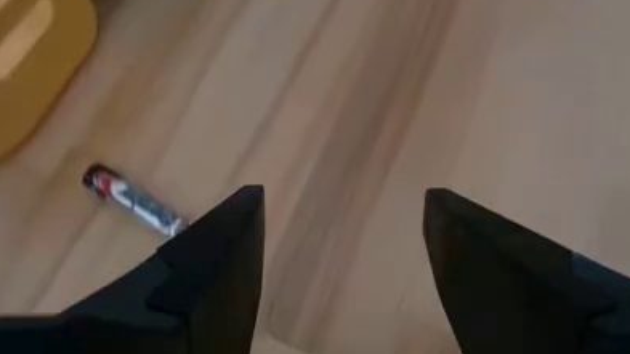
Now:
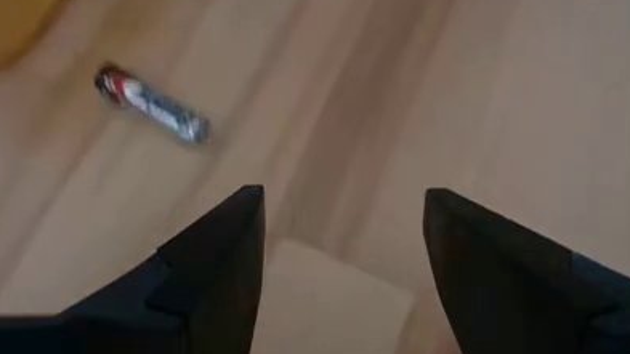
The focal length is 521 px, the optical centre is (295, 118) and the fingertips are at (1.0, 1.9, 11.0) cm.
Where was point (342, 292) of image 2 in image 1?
out of view
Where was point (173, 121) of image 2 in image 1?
[155, 220]
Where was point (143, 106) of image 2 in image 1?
[128, 205]
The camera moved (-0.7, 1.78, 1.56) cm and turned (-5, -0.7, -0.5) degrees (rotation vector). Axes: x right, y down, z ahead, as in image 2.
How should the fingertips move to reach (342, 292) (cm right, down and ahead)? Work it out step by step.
In image 1: out of view, so can't triangulate
Depth ≈ 14.8 cm
Right of the camera = (x − centre x) × depth / focal length = (342 − 295) × 14.8 / 521 = 1.3 cm
Down from the camera = (y − centre y) × depth / focal length = (292 − 118) × 14.8 / 521 = 4.9 cm
From the fingertips = (right, down, depth) − fingertips = (1.3, 4.9, 14.8) − (1.0, 1.9, 11.0) = (0.3, 3.0, 3.8) cm
Between the fingers? no
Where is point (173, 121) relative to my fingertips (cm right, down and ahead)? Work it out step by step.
In image 1: (155, 220)
Lens distortion: small
Corrected for the turn = (155, 220) rotated by (5, 0.7, 0.5) degrees = (163, 172)
Disparity in y = 172 − 121 = 51 px
Pixels from centre = 172 − 118 = 54 px
Depth = (focal length × move down − pixels from centre × move ahead) / disparity = (521 × 1.78 − 54 × 1.56) / 51 = (927.38 − 84.24) / 51 = 843.14 / 51 = 16.5 cm
Right of the camera = (x − centre x) × depth / focal length = (173 − 295) × 16.5 / 521 = -3.9 cm
Down from the camera = (y − centre y) × depth / focal length = (121 − 118) × 16.5 / 521 = 0.1 cm
From the fingertips = (right, down, depth) − fingertips = (-3.9, 0.1, 16.5) − (1.0, 1.9, 11.0) = (-4.9, -1.8, 5.5) cm
Between the fingers? no
